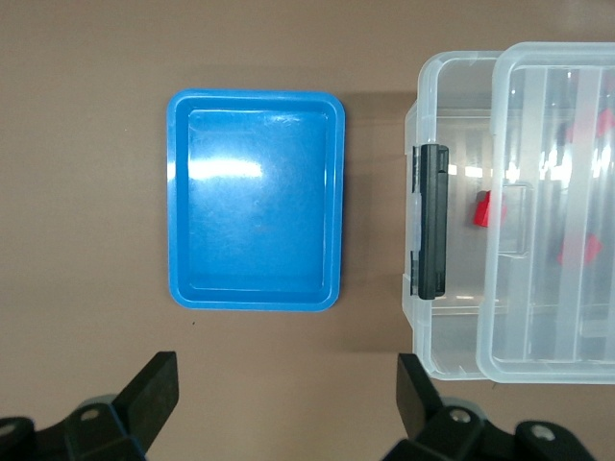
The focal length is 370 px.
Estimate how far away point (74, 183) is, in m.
0.58
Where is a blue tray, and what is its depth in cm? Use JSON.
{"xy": [255, 160], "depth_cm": 58.1}
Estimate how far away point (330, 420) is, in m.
0.63
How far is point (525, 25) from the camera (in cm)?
56.5
